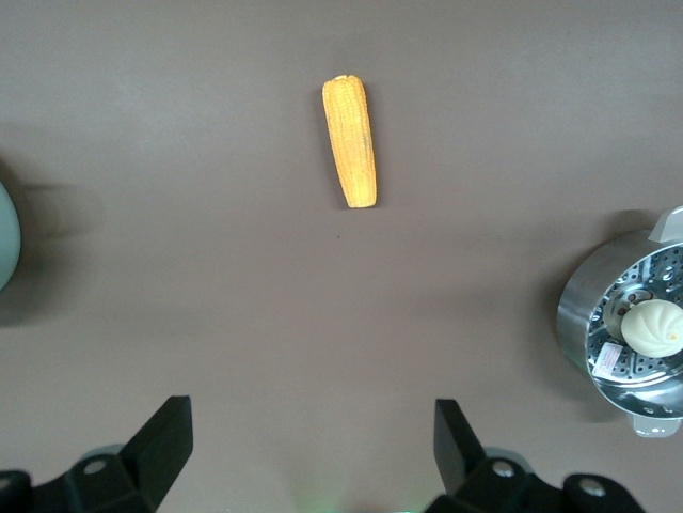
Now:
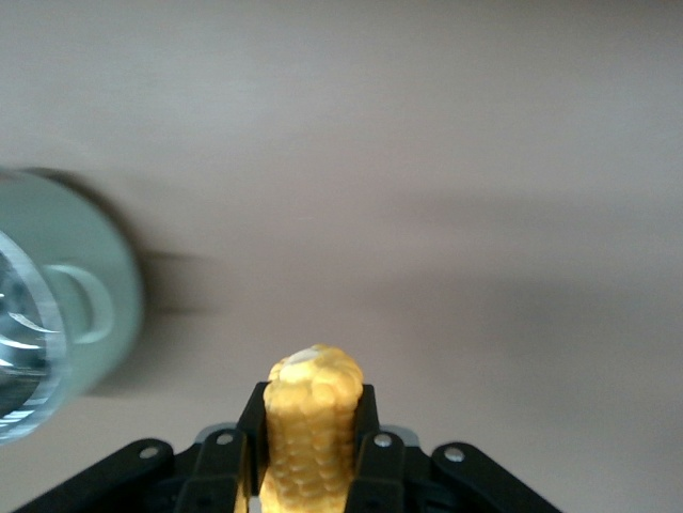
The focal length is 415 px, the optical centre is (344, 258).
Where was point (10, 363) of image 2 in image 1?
out of view
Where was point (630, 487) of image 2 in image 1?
[452, 342]
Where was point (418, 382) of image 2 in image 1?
[263, 271]
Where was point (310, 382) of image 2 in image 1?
moved
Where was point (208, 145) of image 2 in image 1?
[58, 89]
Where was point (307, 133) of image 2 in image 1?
[135, 70]
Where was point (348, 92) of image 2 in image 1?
[160, 34]
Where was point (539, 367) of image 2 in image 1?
[356, 244]
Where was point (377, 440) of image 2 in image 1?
on the gripper
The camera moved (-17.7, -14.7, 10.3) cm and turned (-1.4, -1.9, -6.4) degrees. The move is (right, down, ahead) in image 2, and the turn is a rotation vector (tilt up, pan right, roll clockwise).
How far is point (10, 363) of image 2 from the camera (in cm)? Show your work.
Match in image 1: out of view, so can't triangulate
Depth by eye ≈ 41.4 cm
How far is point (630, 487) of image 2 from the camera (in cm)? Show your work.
Match in image 1: (452, 342)
Lens distortion: small
With the camera's turn undone = (452, 342) rotated by (1.4, 1.9, 6.4) degrees = (457, 345)
Shift in x = 457 - 630 = -173 px
Pixels from centre = 457 - 344 = 113 px
Depth = (focal length · move right - pixels from centre · move ahead) / shift = (415 · (-17.7) - 113 · 10.3) / (-173) = (-7345.5 - 1163.9) / (-173) = -8509.4 / (-173) = 49.2 cm
